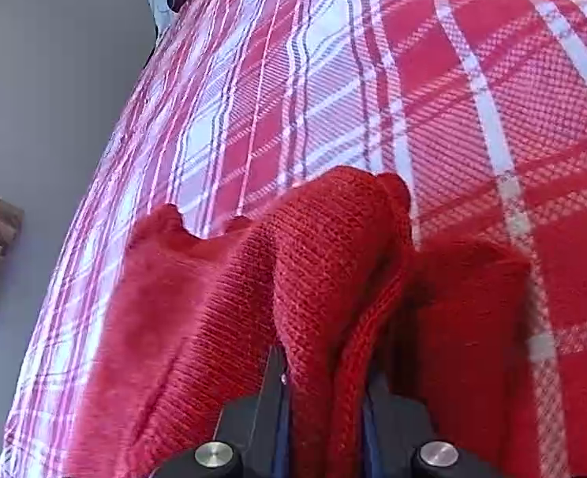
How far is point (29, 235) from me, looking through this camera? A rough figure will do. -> 1576 mm, roughly.
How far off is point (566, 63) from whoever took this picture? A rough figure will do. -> 133 mm from the camera.
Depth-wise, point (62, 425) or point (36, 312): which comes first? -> Point (62, 425) is nearer the lens.
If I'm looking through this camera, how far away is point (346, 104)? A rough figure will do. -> That's 245 mm.
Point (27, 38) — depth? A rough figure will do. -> Close to 1762 mm.
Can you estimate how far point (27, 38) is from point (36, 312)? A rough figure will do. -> approx 1179 mm
